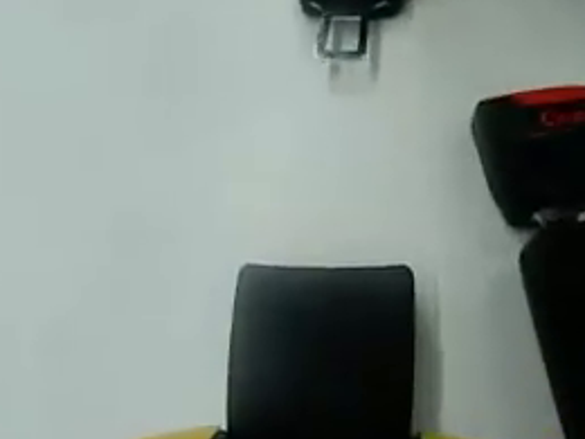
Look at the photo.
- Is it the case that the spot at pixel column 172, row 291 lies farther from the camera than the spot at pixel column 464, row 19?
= No.
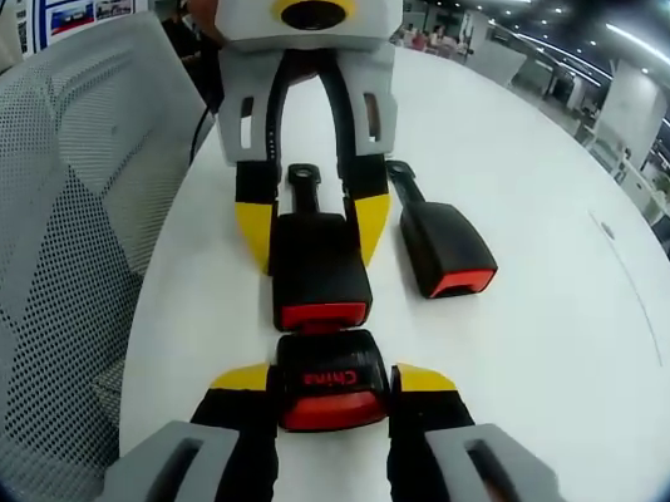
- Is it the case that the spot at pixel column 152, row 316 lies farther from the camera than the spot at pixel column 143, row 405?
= Yes.
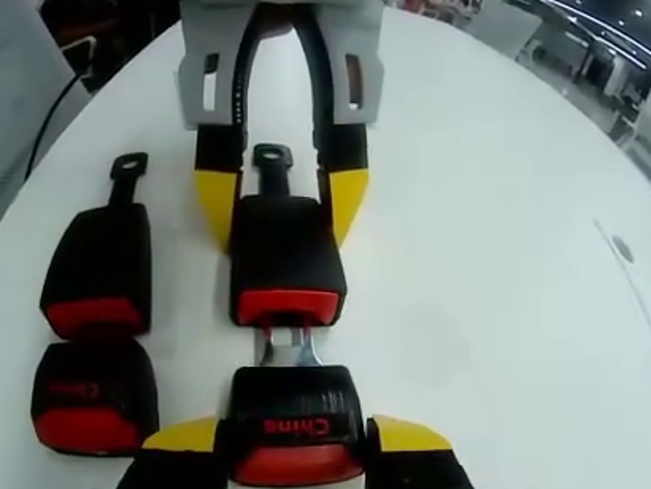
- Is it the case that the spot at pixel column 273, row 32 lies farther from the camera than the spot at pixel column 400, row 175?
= No.
